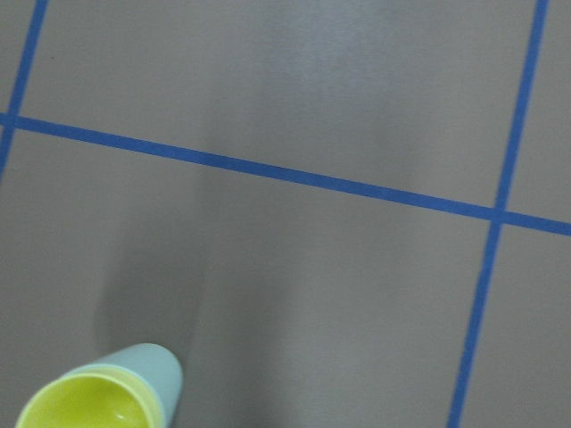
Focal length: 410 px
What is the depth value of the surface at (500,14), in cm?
33.7
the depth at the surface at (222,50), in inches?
13.2
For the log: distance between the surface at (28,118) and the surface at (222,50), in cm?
16.7
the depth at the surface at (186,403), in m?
0.325
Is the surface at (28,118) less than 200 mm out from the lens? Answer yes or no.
no
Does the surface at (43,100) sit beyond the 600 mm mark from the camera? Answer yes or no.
no
